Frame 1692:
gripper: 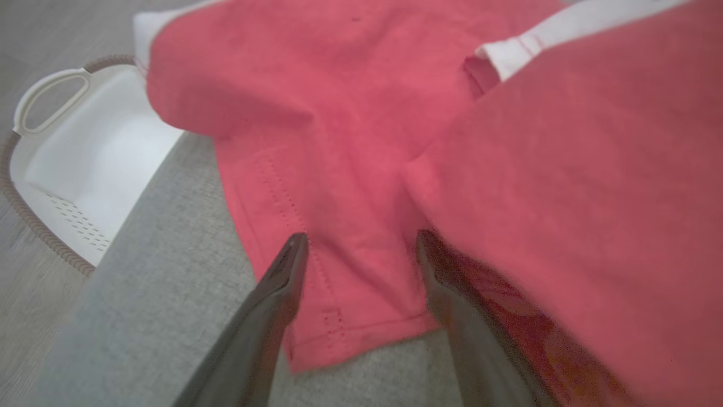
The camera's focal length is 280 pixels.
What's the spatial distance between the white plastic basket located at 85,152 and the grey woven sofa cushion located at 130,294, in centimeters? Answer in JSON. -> {"result_cm": 40.7}
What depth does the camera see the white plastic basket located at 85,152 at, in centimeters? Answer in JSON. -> {"result_cm": 36.3}
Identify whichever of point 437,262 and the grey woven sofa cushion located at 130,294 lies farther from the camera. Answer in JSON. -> {"result": "grey woven sofa cushion located at 130,294"}
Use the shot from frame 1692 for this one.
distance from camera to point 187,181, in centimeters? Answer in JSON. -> {"result_cm": 11.4}
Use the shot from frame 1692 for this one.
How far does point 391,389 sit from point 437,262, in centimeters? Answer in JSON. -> {"result_cm": 4.5}
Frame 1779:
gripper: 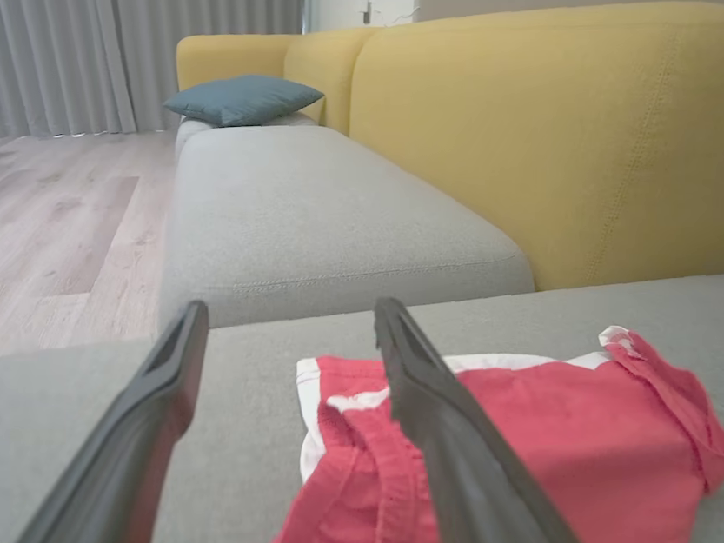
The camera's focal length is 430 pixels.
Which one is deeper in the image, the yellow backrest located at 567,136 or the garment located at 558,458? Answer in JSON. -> {"result": "yellow backrest"}
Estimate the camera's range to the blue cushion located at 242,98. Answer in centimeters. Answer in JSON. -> {"result_cm": 151.4}
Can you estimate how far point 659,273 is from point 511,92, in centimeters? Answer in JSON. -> {"result_cm": 36.8}
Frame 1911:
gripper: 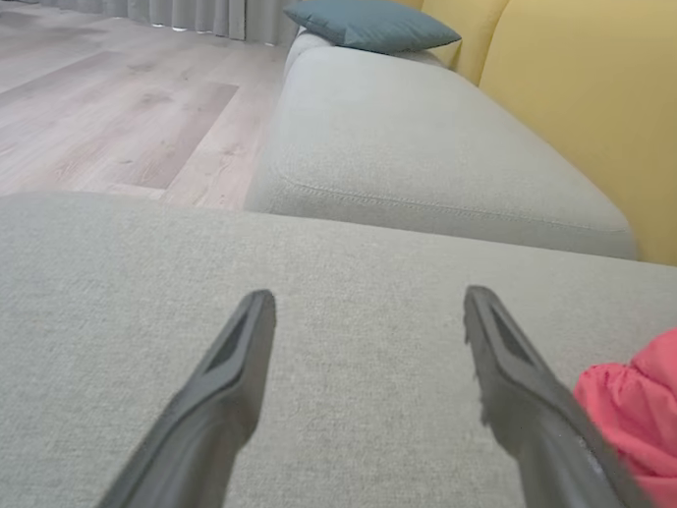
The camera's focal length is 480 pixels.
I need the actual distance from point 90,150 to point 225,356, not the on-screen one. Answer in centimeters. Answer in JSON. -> {"result_cm": 152.4}
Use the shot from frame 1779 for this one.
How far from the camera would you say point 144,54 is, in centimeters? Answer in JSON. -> {"result_cm": 299.3}
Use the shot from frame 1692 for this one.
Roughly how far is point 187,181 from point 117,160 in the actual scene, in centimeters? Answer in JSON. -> {"result_cm": 38.1}
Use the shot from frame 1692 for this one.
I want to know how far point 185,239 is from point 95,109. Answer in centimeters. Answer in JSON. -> {"result_cm": 42.6}
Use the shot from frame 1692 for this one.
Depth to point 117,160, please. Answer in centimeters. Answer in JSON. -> {"result_cm": 37.5}
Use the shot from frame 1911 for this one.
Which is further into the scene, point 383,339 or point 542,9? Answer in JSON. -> {"result": "point 542,9"}
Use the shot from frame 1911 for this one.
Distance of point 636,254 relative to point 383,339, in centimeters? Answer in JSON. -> {"result_cm": 58.1}
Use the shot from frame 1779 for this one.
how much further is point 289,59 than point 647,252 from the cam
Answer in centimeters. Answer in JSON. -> {"result_cm": 167.6}
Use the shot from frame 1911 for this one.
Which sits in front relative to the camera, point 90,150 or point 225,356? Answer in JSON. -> {"result": "point 225,356"}
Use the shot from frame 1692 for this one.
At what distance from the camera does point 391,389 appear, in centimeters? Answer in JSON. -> {"result_cm": 8.9}
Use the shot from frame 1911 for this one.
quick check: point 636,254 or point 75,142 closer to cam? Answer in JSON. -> {"result": "point 636,254"}
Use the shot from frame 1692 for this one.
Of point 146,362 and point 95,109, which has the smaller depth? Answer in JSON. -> {"result": "point 146,362"}
